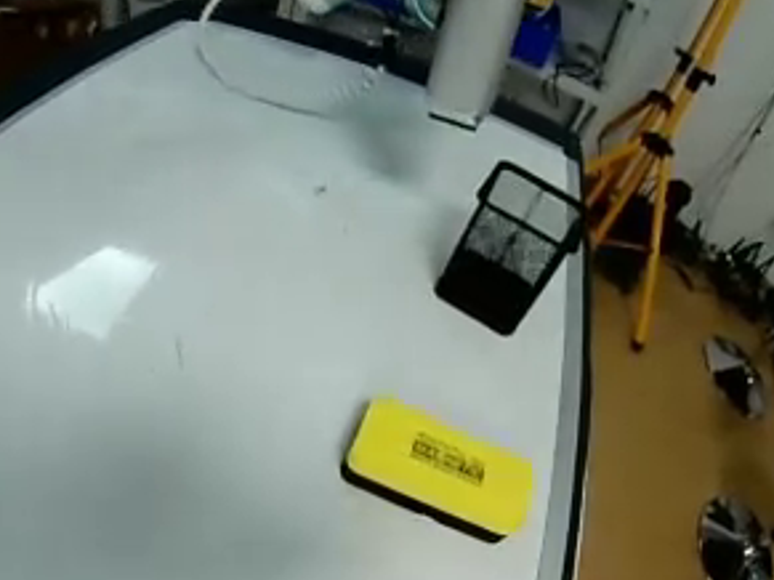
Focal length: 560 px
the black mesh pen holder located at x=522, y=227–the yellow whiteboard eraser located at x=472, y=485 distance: 7 inches.
